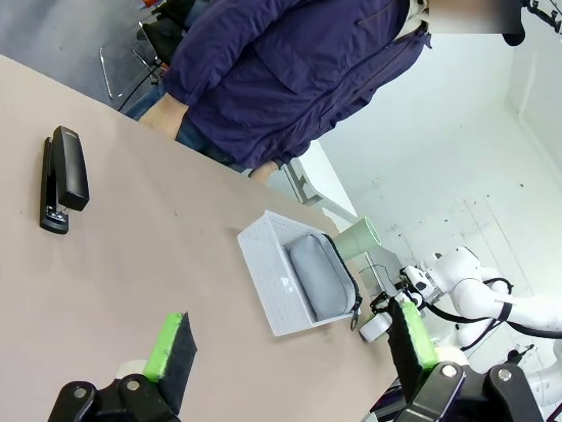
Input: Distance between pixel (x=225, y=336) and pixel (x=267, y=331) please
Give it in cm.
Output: 11.3
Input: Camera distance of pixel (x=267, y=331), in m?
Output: 0.578
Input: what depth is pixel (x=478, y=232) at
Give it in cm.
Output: 329.3
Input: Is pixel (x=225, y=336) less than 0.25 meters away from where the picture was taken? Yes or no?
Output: No.
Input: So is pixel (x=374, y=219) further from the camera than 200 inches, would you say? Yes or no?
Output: No.
